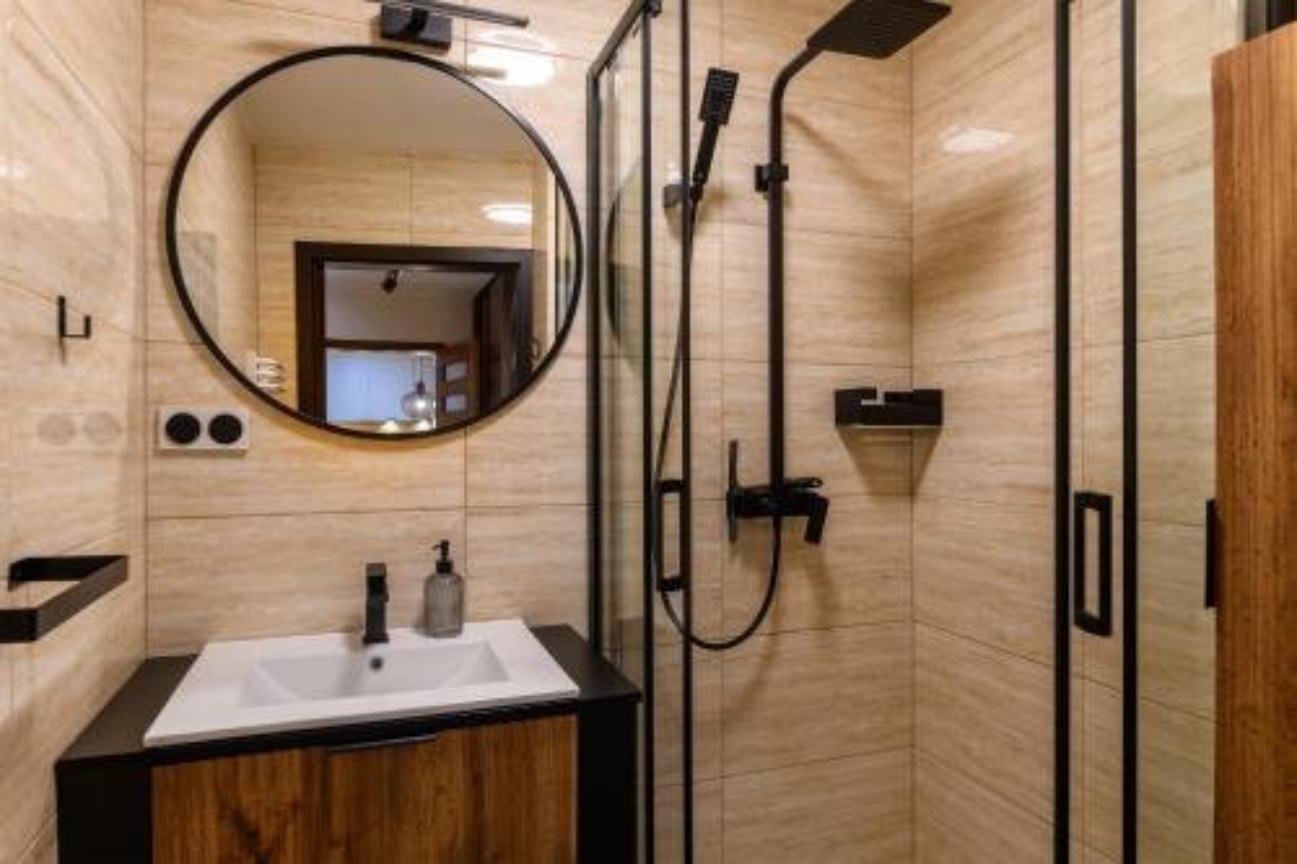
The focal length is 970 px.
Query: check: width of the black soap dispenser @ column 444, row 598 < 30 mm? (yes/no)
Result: No
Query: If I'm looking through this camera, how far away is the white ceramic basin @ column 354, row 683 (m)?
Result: 1.434 m
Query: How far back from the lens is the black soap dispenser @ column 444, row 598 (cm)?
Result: 150.5 cm
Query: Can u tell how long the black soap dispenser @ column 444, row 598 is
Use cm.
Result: 14.9 cm
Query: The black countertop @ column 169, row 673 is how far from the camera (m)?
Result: 1.376 m
